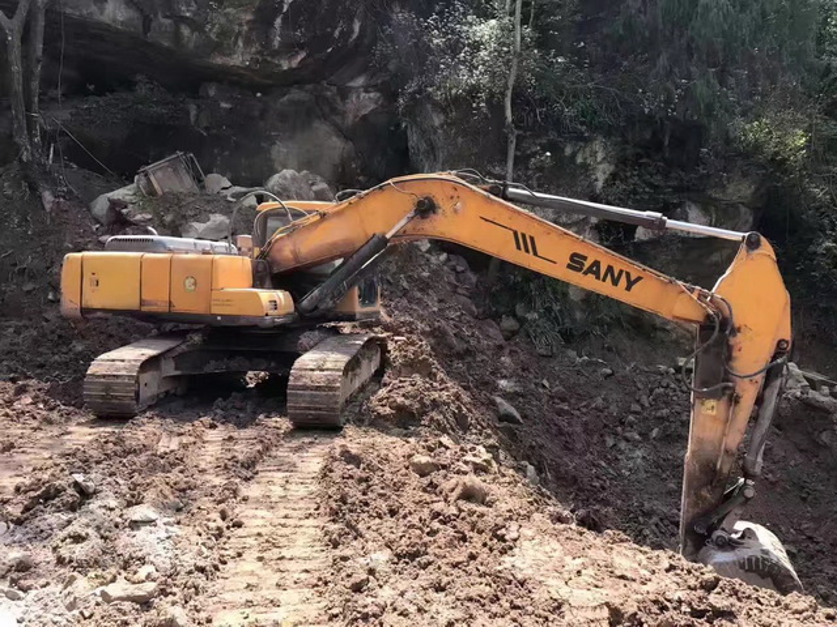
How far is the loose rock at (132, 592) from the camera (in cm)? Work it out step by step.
Endpoints: (98, 593), (157, 592)
Real size ~ 26.2 cm
Size in pixels = sqrt((157 - 98)**2 + (593 - 592)**2) = 59 px
Focal length ~ 730 px
Depth = focal length * real size / size in pixels = 730 * 26.2 / 59 = 324.2 cm
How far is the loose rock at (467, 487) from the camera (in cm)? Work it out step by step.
Endpoints: (450, 491), (488, 491)
Real size ~ 24.1 cm
Size in pixels = 488 - 450 = 38 px
Depth = focal length * real size / size in pixels = 730 * 24.1 / 38 = 463.0 cm
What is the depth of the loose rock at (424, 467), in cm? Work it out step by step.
Endpoints: (409, 465), (440, 465)
Real size ~ 21.4 cm
Size in pixels = 440 - 409 = 31 px
Depth = focal length * real size / size in pixels = 730 * 21.4 / 31 = 503.9 cm
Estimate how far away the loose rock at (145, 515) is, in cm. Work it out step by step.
Endpoints: (128, 514), (159, 514)
Real size ~ 17.9 cm
Size in pixels = 159 - 128 = 31 px
Depth = focal length * real size / size in pixels = 730 * 17.9 / 31 = 421.5 cm
